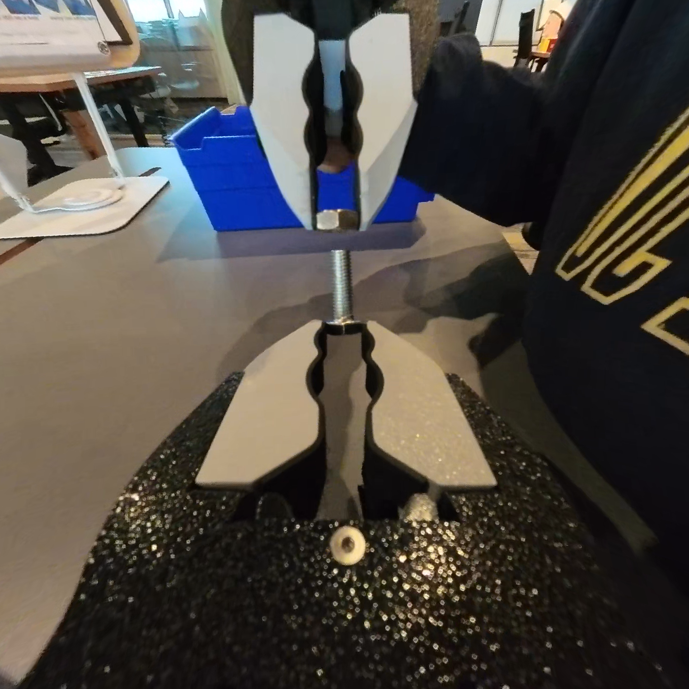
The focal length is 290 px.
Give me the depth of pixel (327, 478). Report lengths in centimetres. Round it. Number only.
16
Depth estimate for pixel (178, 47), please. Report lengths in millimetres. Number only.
4494
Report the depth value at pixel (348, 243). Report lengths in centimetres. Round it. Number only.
36
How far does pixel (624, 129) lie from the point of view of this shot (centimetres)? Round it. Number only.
14
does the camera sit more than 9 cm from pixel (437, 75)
Yes.
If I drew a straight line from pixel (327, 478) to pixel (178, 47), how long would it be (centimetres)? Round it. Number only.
688
